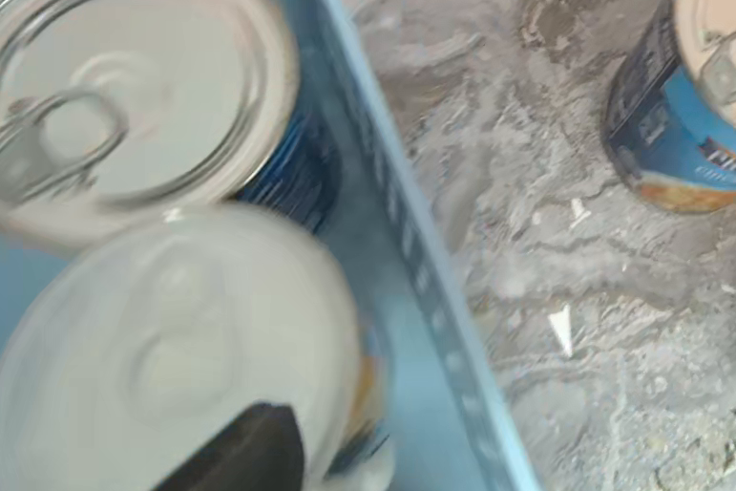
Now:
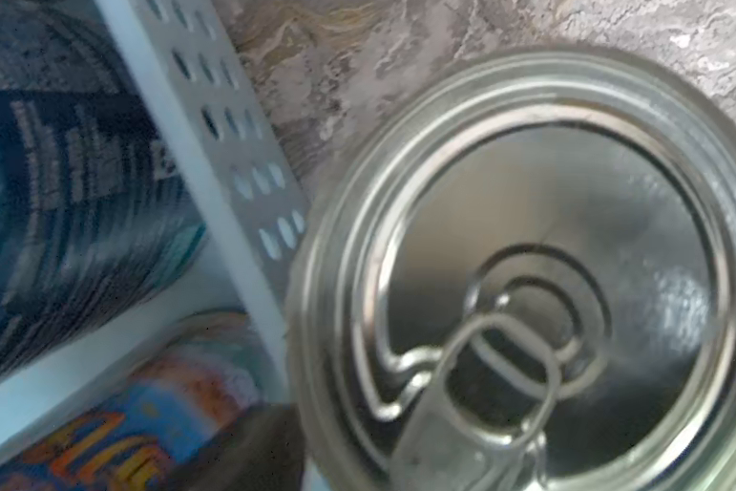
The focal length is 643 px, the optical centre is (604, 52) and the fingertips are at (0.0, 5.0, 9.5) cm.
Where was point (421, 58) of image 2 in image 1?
[474, 122]
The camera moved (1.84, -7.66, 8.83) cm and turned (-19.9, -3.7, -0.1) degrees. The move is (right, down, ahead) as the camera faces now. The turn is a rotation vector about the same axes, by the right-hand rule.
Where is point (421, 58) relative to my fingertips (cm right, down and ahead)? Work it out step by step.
In image 1: (474, 122)
Lens distortion: small
With the camera's turn undone = (474, 122) rotated by (19.9, 3.7, 0.1) degrees = (515, -104)
Disparity in y = -104 - 58 = -162 px
Pixels from centre = -104 - 52 = -156 px
Depth = (focal length × move down - pixels from centre × move ahead) / disparity = (643 × (-7.66) - (-156) × 8.83) / (-162) = (-4925.38 - (-1377.48)) / (-162) = -3547.9 / (-162) = 21.9 cm
Right of the camera = (x - centre x) × depth / focal length = (421 - 604) × 21.9 / 643 = -6.2 cm
Down from the camera = (y - centre y) × depth / focal length = (58 - 52) × 21.9 / 643 = 0.2 cm
From the fingertips = (right, down, depth) - fingertips = (-6.2, 0.2, 21.9) - (0.0, 5.0, 9.5) = (-6.2, -4.8, 12.4) cm
Between the fingers? no
